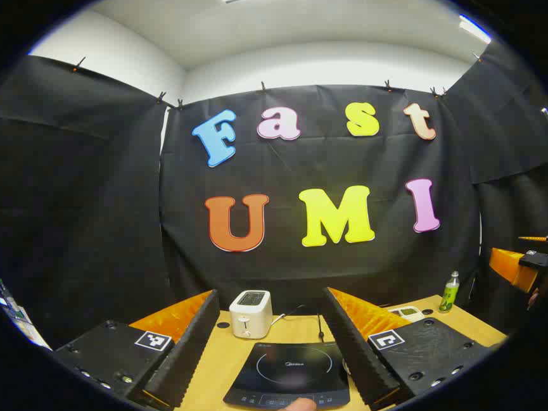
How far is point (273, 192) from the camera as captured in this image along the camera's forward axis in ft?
3.26

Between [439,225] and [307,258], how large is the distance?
75.2 cm

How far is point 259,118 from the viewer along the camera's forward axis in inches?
42.35

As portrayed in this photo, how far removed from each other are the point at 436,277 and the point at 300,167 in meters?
1.02

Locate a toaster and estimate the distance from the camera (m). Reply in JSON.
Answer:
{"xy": [250, 313], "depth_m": 0.580}

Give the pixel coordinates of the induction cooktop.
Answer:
(291,373)

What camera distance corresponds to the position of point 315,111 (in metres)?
1.05

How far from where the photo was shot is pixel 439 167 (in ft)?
2.81

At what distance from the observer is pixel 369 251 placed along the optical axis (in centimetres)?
87.4

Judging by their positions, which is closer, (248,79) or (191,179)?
(191,179)

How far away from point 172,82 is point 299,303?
2509 millimetres

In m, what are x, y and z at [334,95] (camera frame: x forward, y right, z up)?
(1.049, 0.379, 0.774)

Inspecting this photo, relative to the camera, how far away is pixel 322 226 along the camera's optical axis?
939 mm

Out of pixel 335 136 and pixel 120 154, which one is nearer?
pixel 120 154

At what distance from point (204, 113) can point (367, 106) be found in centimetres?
102.3

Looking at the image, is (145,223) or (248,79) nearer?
(145,223)

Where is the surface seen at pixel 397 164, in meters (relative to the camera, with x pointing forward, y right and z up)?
(0.922, 0.663, 0.250)

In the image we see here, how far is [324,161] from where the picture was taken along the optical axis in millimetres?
993

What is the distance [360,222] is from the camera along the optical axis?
0.92m
